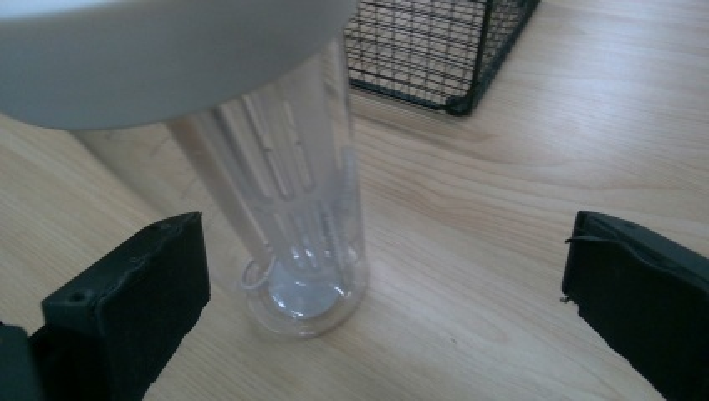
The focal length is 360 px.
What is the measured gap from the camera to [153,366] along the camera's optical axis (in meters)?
0.065

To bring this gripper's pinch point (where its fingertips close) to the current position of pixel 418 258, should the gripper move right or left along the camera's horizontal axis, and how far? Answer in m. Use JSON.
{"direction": "right", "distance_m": 0.028}

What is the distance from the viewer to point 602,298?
2.93 inches

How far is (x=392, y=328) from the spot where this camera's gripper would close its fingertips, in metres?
0.091

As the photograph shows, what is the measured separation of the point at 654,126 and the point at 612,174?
0.058m

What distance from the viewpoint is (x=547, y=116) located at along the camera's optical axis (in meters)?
0.261

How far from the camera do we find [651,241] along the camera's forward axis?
0.226ft

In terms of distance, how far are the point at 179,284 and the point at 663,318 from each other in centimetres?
9.0

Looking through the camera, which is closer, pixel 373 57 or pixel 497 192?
pixel 497 192

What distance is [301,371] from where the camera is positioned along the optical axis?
0.568 ft

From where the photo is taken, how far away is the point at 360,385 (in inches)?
6.57

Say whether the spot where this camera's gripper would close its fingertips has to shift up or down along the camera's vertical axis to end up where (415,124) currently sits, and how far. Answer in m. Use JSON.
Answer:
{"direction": "up", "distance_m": 0.063}

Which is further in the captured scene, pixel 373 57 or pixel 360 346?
pixel 373 57

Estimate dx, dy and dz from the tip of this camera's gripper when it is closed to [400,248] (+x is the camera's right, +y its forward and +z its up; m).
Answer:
(0.018, 0.097, -0.021)

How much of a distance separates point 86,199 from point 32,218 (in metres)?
0.036

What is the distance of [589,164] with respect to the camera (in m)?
0.231

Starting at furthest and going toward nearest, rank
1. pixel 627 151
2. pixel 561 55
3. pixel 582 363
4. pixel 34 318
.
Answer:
pixel 561 55, pixel 627 151, pixel 34 318, pixel 582 363

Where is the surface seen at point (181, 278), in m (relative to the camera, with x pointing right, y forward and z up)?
(-0.035, 0.074, -0.016)

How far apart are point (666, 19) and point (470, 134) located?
233 millimetres

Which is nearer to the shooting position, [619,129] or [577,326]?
[577,326]

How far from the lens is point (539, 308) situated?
0.593 ft

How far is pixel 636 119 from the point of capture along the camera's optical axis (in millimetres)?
250

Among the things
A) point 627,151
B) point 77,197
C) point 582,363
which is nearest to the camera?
point 582,363

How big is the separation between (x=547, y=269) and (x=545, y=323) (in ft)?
0.097

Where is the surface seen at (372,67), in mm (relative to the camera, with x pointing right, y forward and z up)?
(16, 314, 115)

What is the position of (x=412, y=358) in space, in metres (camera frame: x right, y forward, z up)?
(0.028, 0.172, -0.075)
